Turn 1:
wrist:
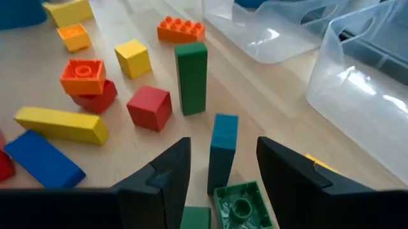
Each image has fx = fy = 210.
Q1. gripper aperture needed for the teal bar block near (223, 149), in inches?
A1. 0.5 in

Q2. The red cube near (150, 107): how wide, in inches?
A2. 1.7 in

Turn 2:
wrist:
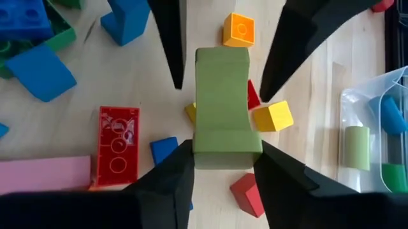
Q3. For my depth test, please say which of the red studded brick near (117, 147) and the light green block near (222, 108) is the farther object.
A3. the red studded brick

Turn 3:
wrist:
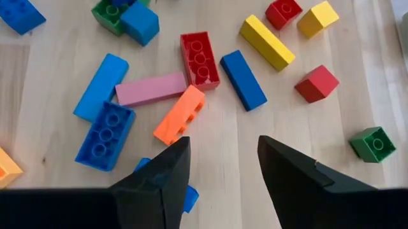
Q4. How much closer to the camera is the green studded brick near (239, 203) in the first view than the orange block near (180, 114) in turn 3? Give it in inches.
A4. 2.5 in

